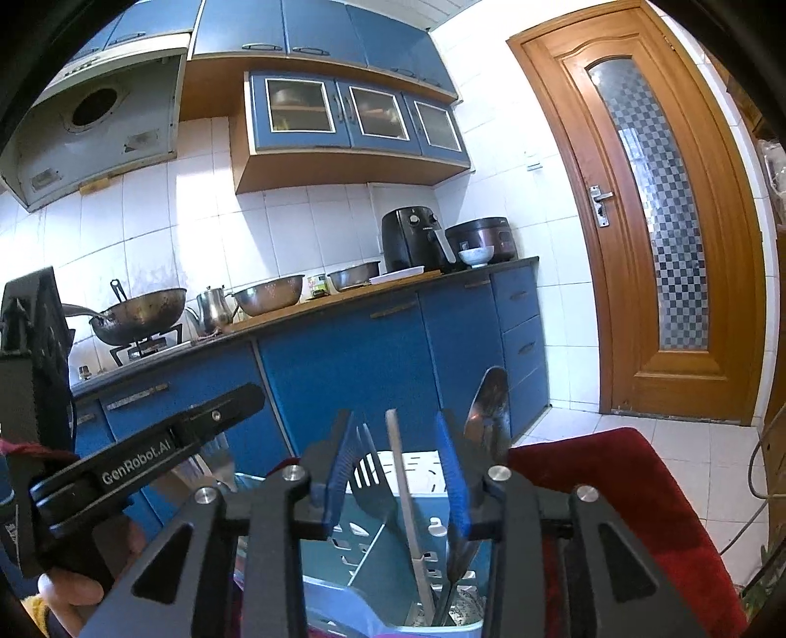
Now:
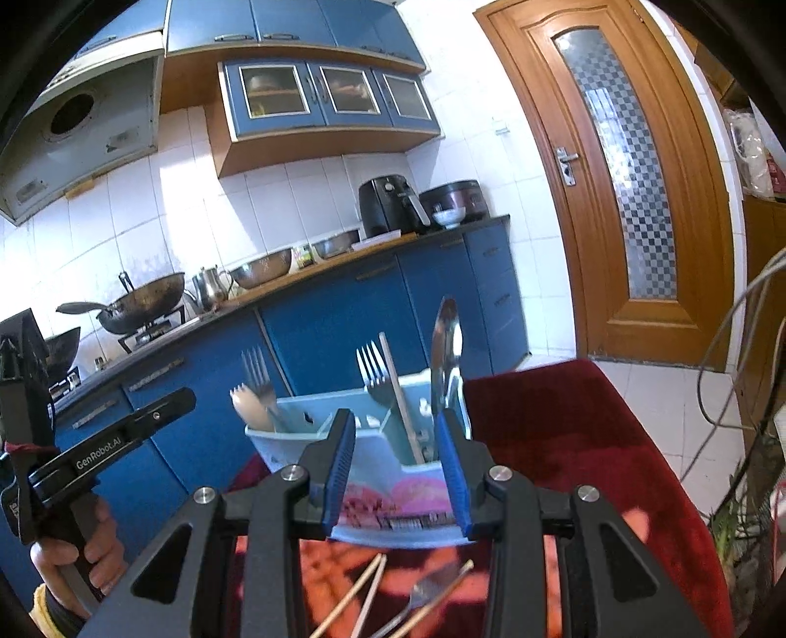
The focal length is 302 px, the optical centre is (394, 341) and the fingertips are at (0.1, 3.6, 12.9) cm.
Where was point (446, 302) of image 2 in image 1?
[490, 378]
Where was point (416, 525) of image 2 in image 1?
out of view
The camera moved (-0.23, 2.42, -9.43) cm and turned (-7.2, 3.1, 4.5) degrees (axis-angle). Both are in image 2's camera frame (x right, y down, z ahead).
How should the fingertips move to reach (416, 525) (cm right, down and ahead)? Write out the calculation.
Match in image 1: out of view, so can't triangulate
Depth by eye ≈ 22.3 cm
Right of the camera ≈ 1.9 cm
Down from the camera ≈ 15.7 cm
From the fingertips = (right, down, depth) - fingertips = (1.9, 15.7, 22.3) - (0.1, 3.6, 12.9) = (1.8, 12.1, 9.4) cm
Between the fingers? no
